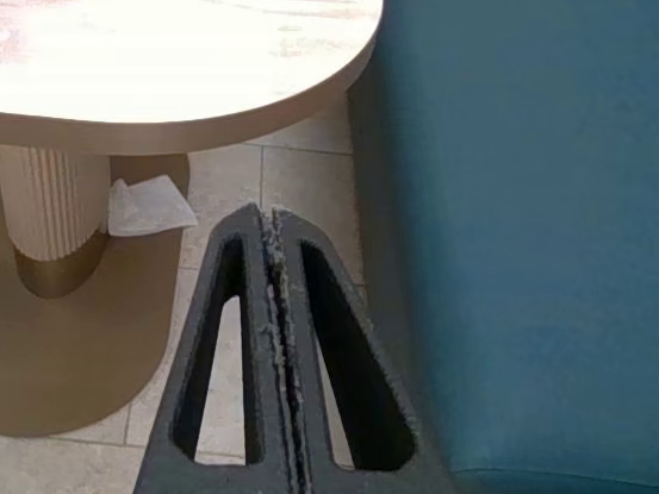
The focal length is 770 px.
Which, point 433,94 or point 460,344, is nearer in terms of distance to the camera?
point 460,344

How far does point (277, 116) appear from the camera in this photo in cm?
38.0

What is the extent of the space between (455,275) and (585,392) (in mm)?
147

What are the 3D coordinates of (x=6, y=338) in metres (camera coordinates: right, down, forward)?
(-0.465, 0.131, 1.048)

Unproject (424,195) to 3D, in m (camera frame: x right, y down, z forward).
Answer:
(0.092, -0.052, 0.813)

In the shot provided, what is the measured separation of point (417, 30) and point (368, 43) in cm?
59.6

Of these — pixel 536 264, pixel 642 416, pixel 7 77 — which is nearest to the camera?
pixel 7 77

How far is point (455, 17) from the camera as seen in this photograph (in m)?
1.021

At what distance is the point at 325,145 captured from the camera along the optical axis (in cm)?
149.0

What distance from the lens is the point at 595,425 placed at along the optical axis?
2.126 ft

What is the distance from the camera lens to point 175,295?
1173 millimetres

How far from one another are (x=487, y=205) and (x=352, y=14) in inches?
15.41

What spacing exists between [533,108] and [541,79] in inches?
2.50

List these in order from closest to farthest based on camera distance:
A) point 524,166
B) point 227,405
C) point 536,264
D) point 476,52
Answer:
point 536,264
point 524,166
point 476,52
point 227,405

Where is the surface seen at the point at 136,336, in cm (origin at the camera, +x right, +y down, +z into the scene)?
(-28.3, 12.9, 109.3)

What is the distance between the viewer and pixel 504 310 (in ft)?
2.317

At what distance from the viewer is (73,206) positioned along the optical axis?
1007mm

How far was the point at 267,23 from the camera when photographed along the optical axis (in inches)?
16.52

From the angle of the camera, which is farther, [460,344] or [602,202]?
[602,202]

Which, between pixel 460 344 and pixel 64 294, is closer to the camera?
pixel 460 344

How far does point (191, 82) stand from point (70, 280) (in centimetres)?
80.7

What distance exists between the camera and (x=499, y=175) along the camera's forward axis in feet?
2.706

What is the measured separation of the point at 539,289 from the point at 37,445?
646 millimetres
